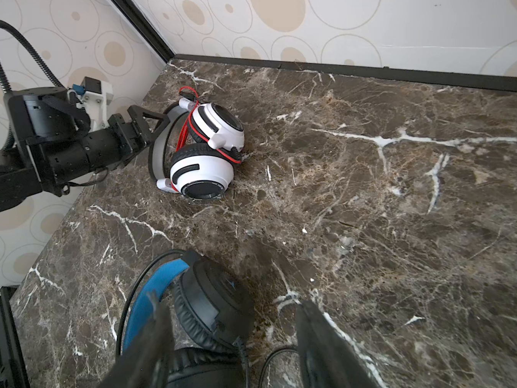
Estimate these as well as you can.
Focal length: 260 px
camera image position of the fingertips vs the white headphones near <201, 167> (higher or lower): lower
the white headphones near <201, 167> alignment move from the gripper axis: 0.04 metres left; 0.07 metres down
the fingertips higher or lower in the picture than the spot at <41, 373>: higher
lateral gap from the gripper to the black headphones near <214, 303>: 0.02 metres left
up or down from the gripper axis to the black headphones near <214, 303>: down
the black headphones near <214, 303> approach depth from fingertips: 0.12 metres
